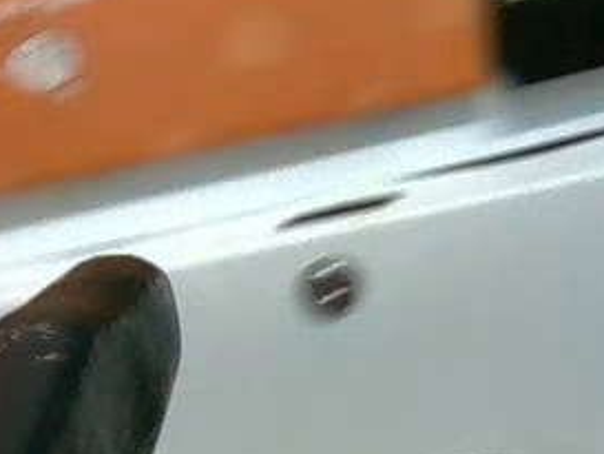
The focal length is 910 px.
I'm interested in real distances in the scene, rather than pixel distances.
| direct distance the spot at (182, 140)–the spot at (540, 439) | 7.7 inches |
| the spot at (540, 439) camera depth | 14.8 inches |
| the spot at (560, 178) to the spot at (591, 242) dist | 1.2 inches |
| sensor-to-spot at (403, 49) distance | 12.0 inches |
| the spot at (591, 242) camera range | 13.0 inches |
